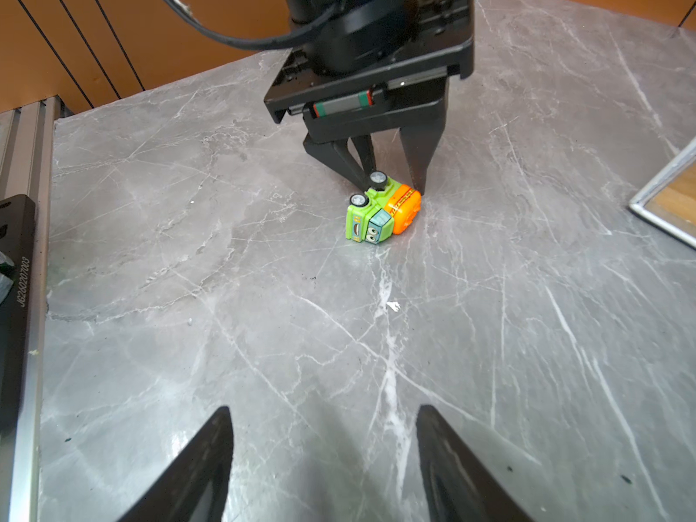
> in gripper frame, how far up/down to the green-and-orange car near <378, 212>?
23 mm up
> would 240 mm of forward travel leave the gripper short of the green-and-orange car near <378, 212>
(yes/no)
No
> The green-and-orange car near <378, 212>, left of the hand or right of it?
right
